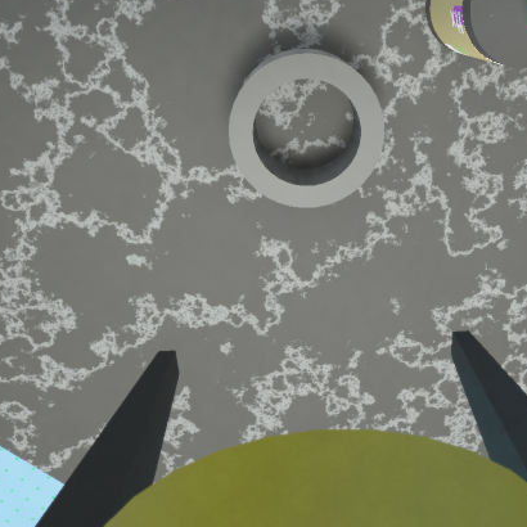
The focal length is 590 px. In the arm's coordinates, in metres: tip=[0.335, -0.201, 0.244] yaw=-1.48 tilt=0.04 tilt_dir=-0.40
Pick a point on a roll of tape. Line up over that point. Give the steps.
Roll of tape: pixel (315, 179)
Where the gripper would land: (293, 120)
Error right in the image ≈ 0.013 m
Error up in the image ≈ -0.039 m
Image right, in the arm's axes = (cos(yaw), sin(yaw)) = (cos(-1.48), sin(-1.48)) = (0.091, -0.996)
Image up, in the arm's axes = (-sin(yaw), cos(yaw)) = (0.996, 0.091)
Move = error right × image right + error up × image up = 0.013 × (0.091, -0.996) + (-0.039) × (0.996, 0.091) = (-0.038, -0.016) m
Target = tip + move = (0.335, -0.201) + (-0.038, -0.016) = (0.297, -0.217) m
Length of the move = √((-0.038)² + (-0.016)²) = 0.041 m
Lined up before moving (within 0.02 m)? 0.041 ≥ 0.02, so no
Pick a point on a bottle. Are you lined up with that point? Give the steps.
Bottle: pixel (513, 3)
Where the gripper would land: (293, 120)
Error right in the image ≈ 0.119 m
Error up in the image ≈ 0.079 m
Image right, in the arm's axes = (cos(yaw), sin(yaw)) = (cos(-1.48), sin(-1.48)) = (0.091, -0.996)
Image up, in the arm's axes = (-sin(yaw), cos(yaw)) = (0.996, 0.091)
Move = error right × image right + error up × image up = 0.119 × (0.091, -0.996) + 0.079 × (0.996, 0.091) = (0.090, -0.111) m
Target = tip + move = (0.335, -0.201) + (0.090, -0.111) = (0.425, -0.312) m
Length of the move = √(0.090² + (-0.111)²) = 0.143 m
Lined up (within 0.02 m)? 0.143 ≥ 0.02, so no
